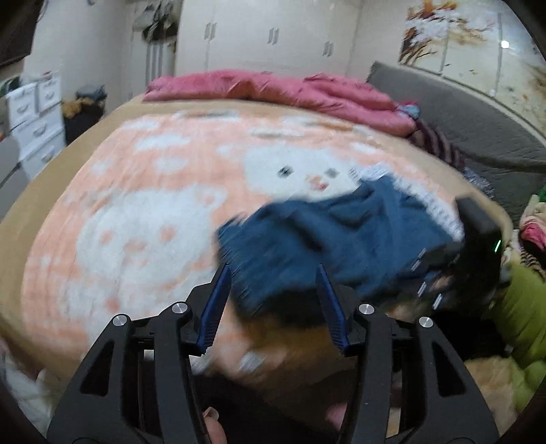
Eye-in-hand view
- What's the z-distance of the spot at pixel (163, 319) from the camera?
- 66 mm
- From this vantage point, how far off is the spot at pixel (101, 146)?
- 418 mm
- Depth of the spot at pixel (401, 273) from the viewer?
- 216 mm
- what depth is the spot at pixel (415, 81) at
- 1316 mm
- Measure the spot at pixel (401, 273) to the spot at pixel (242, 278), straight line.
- 188 mm
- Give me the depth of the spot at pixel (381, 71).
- 1678 mm
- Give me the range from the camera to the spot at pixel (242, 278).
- 205 mm
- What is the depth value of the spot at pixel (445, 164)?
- 946 mm
